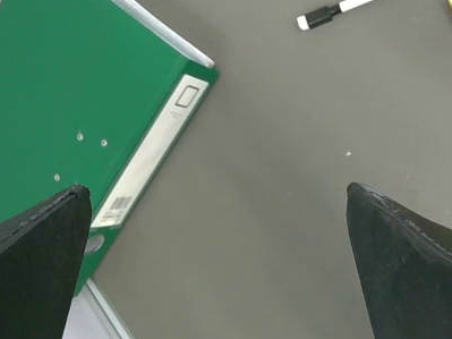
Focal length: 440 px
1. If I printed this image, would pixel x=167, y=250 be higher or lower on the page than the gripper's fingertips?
lower
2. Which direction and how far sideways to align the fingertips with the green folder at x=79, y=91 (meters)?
0.143m left
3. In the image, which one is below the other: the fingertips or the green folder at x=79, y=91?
the fingertips
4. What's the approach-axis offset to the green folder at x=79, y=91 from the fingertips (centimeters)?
25.3cm
